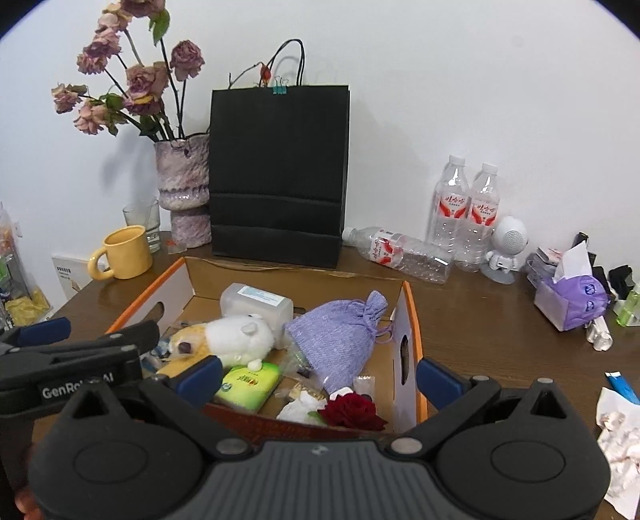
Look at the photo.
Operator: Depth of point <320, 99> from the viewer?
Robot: The estimated depth of point <320, 99> from the camera is 40.7cm.
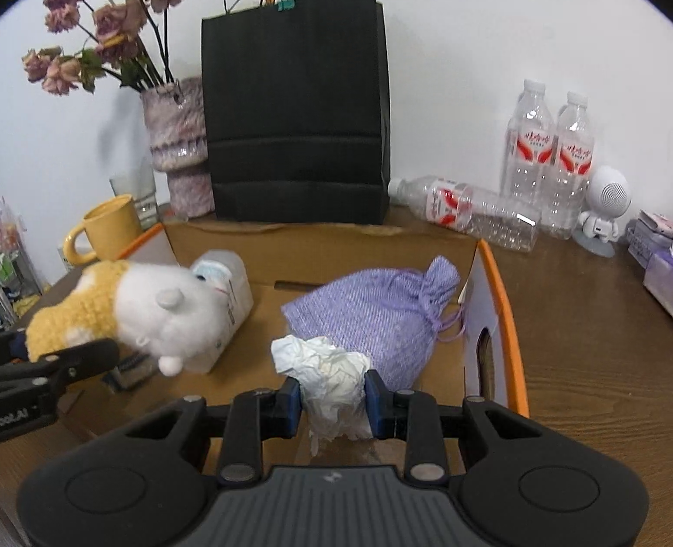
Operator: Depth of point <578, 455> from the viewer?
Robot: The estimated depth of point <578, 455> from the camera is 4.7cm.
